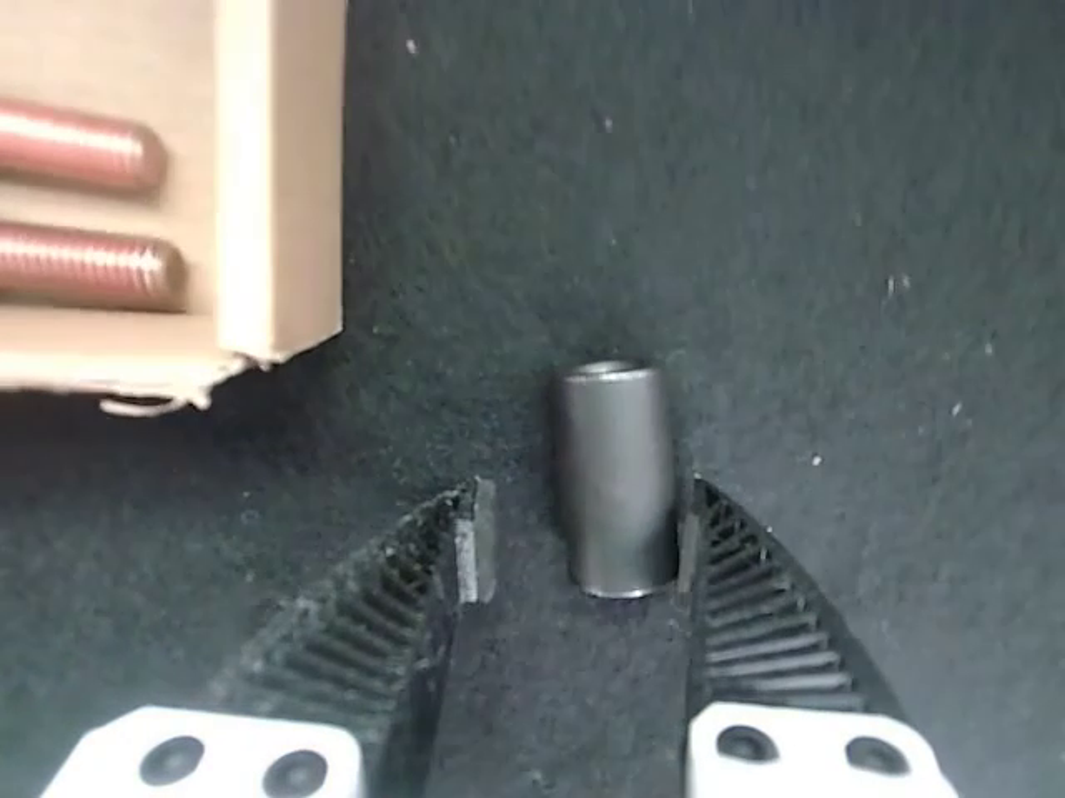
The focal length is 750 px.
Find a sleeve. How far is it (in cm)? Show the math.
Position in the image: (616, 467)
Edge pixels: (612, 359), (621, 599)
Size in pixels = sqrt((621 - 612)^2 + (599 - 359)^2) = 240 px
Real size: about 4.2 cm
Distance = focal length * real size / size in pixels = 750 * 4.2 / 240 = 13.1 cm
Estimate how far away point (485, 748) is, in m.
0.15
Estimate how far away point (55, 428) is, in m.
0.14
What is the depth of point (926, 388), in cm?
14.3
